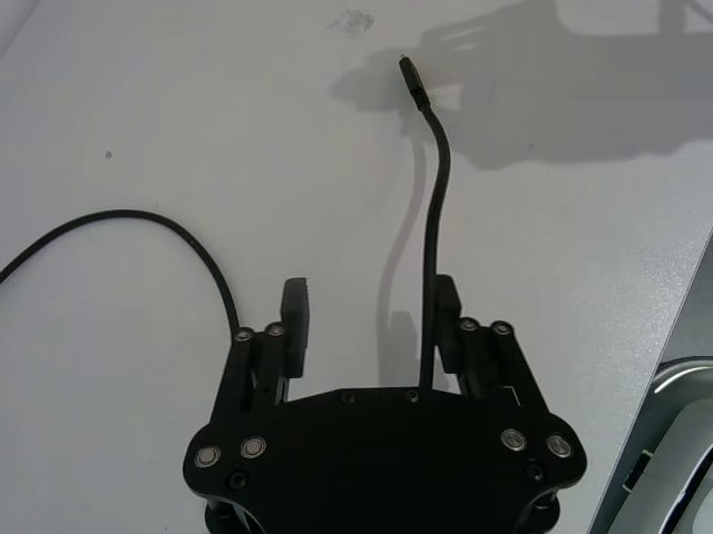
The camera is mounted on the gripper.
Between the spot at column 671, row 92 and the spot at column 467, row 503, the lens is nearest to the spot at column 467, row 503.
The spot at column 515, row 227 is at a depth of 226 mm.
In the real scene, the spot at column 301, row 51 and the spot at column 214, row 150 are separated by 88 mm, point to point.
